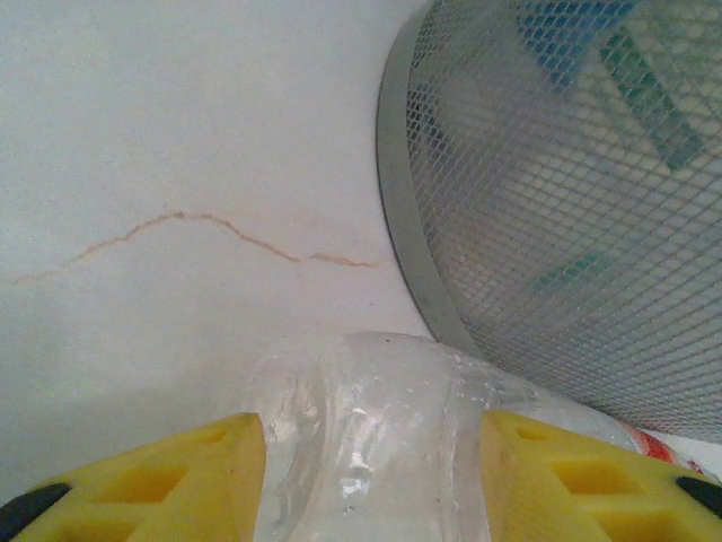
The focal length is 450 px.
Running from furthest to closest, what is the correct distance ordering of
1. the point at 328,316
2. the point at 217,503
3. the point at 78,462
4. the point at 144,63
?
the point at 328,316, the point at 144,63, the point at 78,462, the point at 217,503

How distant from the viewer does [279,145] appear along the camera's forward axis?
139 millimetres

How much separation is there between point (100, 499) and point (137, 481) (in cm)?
1.0

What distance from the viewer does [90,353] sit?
0.100 metres

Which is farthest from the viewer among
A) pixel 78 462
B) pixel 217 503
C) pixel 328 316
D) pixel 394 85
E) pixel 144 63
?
pixel 394 85

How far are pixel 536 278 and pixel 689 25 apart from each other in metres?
0.072

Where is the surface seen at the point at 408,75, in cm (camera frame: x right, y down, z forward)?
(1.7, -7.1, 16.2)

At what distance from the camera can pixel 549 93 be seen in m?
0.117

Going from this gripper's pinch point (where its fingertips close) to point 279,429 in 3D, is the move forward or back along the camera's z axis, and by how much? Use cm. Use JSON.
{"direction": "forward", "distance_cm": 2.9}

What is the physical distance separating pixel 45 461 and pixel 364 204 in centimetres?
11.4

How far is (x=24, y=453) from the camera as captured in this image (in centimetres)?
9.0

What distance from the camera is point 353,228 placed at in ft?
0.506

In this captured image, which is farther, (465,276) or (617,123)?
(465,276)

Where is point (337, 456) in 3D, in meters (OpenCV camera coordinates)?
(-0.006, 0.051, 0.120)

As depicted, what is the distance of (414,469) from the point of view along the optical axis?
0.410ft

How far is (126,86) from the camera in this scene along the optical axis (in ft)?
0.369

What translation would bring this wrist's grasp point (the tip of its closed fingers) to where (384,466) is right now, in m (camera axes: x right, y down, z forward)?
(0.005, 0.020, 0.029)

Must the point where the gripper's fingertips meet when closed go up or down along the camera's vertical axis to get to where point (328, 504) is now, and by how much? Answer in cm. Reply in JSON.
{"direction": "down", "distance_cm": 2.7}

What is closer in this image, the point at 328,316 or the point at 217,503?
the point at 217,503

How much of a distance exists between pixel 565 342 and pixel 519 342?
0.64 inches

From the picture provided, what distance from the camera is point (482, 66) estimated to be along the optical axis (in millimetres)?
134

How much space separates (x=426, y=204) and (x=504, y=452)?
97mm

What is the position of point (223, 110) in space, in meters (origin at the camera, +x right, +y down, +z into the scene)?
(-0.040, -0.047, 0.129)

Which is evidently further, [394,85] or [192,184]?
[394,85]

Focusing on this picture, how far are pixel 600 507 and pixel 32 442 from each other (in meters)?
0.106

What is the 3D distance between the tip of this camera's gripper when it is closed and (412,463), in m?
0.039

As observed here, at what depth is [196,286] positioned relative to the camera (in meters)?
0.117
